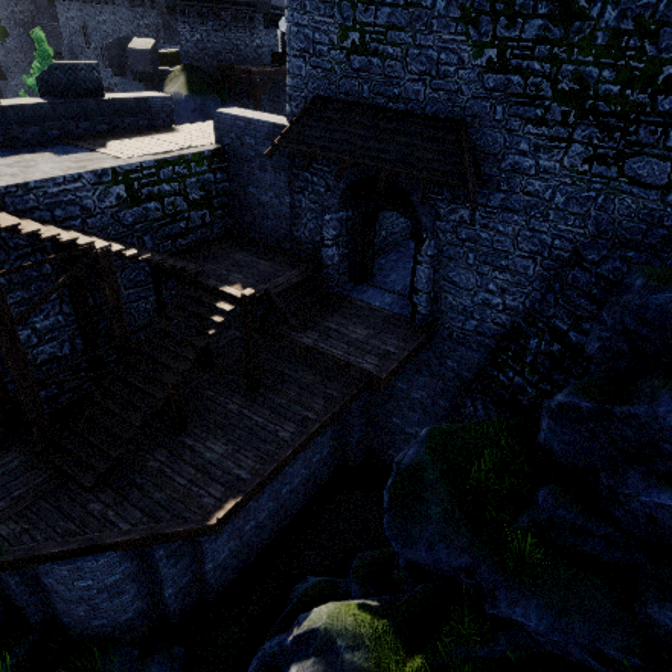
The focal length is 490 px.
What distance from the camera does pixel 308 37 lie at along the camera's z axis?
1238 centimetres

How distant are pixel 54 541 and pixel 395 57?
1297 centimetres

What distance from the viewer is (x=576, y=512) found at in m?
8.92

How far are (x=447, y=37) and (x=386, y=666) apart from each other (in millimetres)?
13064

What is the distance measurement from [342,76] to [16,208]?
324 inches

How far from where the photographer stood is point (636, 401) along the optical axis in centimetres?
802

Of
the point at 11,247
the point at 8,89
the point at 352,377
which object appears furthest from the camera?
the point at 8,89

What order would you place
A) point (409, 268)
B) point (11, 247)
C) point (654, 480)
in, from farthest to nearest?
point (409, 268)
point (11, 247)
point (654, 480)

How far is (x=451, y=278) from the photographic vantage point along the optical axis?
12.9 m

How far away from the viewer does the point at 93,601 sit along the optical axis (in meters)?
11.3

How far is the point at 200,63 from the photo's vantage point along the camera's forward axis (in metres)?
30.0

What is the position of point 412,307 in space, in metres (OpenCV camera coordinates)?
(2.26, -0.85, 13.84)

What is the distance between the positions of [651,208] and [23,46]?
215ft

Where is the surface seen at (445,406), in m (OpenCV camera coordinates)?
(3.45, 2.14, 14.82)

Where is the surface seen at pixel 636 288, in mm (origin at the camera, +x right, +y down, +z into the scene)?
(5529, -870, 8461)

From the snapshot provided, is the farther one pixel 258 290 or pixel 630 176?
pixel 258 290

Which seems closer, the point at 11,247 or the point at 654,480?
the point at 654,480

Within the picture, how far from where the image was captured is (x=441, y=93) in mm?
11013

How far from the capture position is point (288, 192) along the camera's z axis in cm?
1484

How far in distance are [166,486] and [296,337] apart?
467 cm

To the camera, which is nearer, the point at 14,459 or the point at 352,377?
the point at 14,459

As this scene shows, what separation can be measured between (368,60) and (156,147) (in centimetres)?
692

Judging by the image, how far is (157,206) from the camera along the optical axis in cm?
1431
